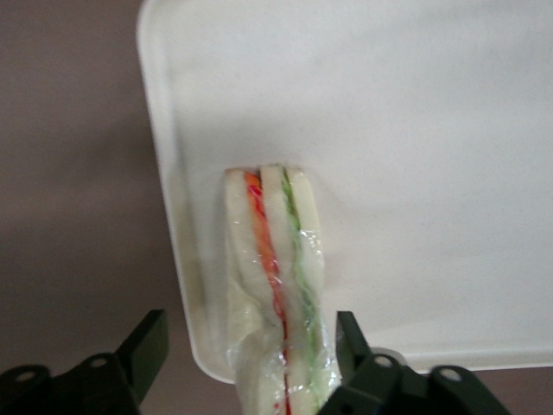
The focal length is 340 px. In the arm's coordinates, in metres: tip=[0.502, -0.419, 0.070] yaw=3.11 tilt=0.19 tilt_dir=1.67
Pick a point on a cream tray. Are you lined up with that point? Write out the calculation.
Cream tray: at (415, 173)
Where the gripper would land: (255, 301)
Error right in the image ≈ 0.099 m
Error up in the image ≈ 0.056 m
Image right, in the arm's axes = (cos(yaw), sin(yaw)) = (cos(3.11), sin(3.11)) = (-1.000, 0.032)
Image up, in the arm's axes = (-sin(yaw), cos(yaw)) = (-0.032, -1.000)
Move = error right * image right + error up * image up = 0.099 * (-1.000, 0.032) + 0.056 * (-0.032, -1.000) = (-0.101, -0.053) m
New position = tip + move = (0.502, -0.419) + (-0.101, -0.053) = (0.401, -0.472) m
Distance to move = sqrt((-0.101)^2 + (-0.053)^2) = 0.114 m
Lined up (within 0.02 m)? 0.114 >= 0.02, so no
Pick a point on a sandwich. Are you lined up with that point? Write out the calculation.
Sandwich: at (276, 260)
Where the gripper would land: (255, 301)
Error right in the image ≈ 0.012 m
Error up in the image ≈ 0.019 m
Image right, in the arm's axes = (cos(yaw), sin(yaw)) = (cos(3.11), sin(3.11)) = (-1.000, 0.032)
Image up, in the arm's axes = (-sin(yaw), cos(yaw)) = (-0.032, -1.000)
Move = error right * image right + error up * image up = 0.012 * (-1.000, 0.032) + 0.019 * (-0.032, -1.000) = (-0.013, -0.019) m
New position = tip + move = (0.502, -0.419) + (-0.013, -0.019) = (0.489, -0.438) m
Distance to move = sqrt((-0.013)^2 + (-0.019)^2) = 0.023 m
Lined up (within 0.02 m)? 0.023 >= 0.02, so no
